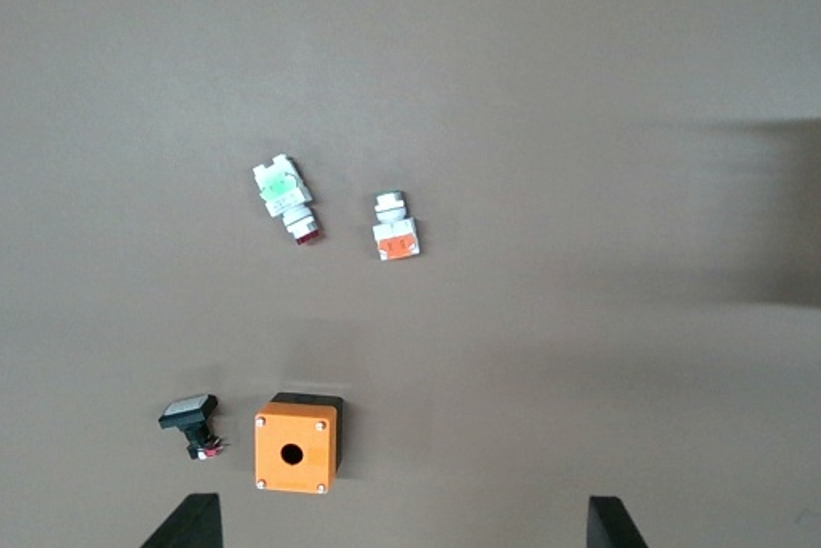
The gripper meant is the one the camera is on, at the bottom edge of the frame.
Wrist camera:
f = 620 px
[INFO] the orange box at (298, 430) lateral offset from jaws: 127 millimetres to the left
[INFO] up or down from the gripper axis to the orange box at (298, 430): down
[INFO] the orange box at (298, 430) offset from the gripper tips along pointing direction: 413 millimetres
